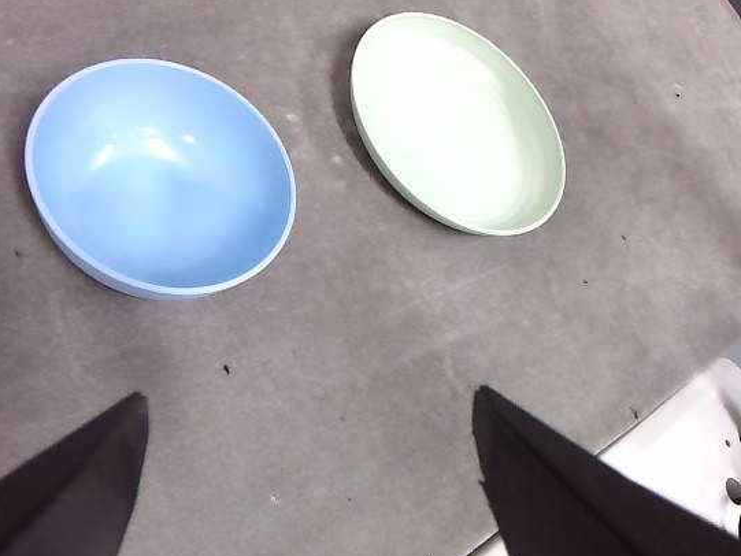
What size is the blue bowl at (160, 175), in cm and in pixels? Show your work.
Real size ≈ 13.9 cm
Opposite edges: (28, 178), (293, 178)
Size in pixels = 293 - 28 = 265 px
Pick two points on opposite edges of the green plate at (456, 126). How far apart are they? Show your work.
Real size ≈ 19.9 cm
Opposite edges: (364, 35), (548, 218)
Size in pixels = √((548 - 364)² + (218 - 35)²) = 260 px
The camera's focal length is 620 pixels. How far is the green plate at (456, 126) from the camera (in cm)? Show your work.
Distance = focal length · real size / size in pixels = 620 · 19.9 / 260 = 47.5 cm
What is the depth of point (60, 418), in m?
0.30
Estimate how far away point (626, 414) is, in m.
0.47
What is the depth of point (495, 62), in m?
0.54
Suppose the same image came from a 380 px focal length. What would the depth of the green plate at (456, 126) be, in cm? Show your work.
Distance = focal length · real size / size in pixels = 380 · 19.9 / 260 = 29.1 cm
